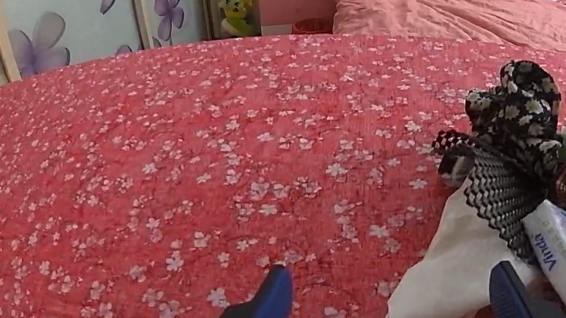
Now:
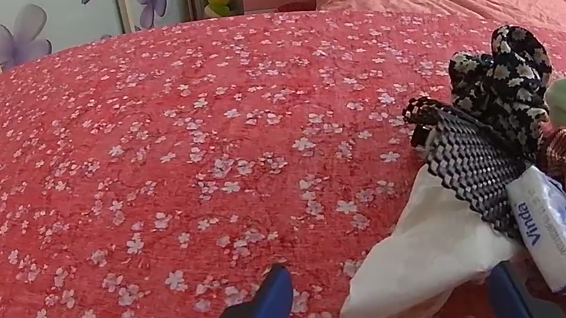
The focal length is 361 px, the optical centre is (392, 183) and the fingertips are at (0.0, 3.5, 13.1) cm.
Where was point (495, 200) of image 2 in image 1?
[518, 229]
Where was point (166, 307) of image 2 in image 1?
out of view
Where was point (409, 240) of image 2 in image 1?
[441, 265]
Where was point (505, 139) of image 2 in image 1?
[527, 171]
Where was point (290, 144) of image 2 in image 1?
[323, 170]
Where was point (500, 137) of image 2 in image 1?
[523, 169]
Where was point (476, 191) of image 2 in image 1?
[504, 220]
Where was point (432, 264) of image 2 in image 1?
[462, 287]
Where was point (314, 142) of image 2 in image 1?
[346, 168]
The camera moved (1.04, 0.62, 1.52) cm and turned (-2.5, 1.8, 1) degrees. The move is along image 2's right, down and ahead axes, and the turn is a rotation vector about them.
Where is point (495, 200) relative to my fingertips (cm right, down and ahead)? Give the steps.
In image 1: (518, 229)
Lens distortion: too large to triangulate
Estimated depth ≈ 14.4 cm
Right of the camera ≈ 4.3 cm
Down from the camera ≈ 0.7 cm
Offset = (right, down, depth) − fingertips = (4.3, 0.7, 14.4) − (0.0, 3.5, 13.1) = (4.3, -2.8, 1.3) cm
If I closed now, would that point be between the fingertips? no
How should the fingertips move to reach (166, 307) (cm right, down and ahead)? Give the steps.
In image 1: out of view, so can't triangulate
Estimated depth ≈ 13.4 cm
Right of the camera ≈ -10.3 cm
Down from the camera ≈ 5.7 cm
Offset = (right, down, depth) − fingertips = (-10.3, 5.7, 13.4) − (0.0, 3.5, 13.1) = (-10.3, 2.2, 0.3) cm
If I closed now, would that point be between the fingertips? no
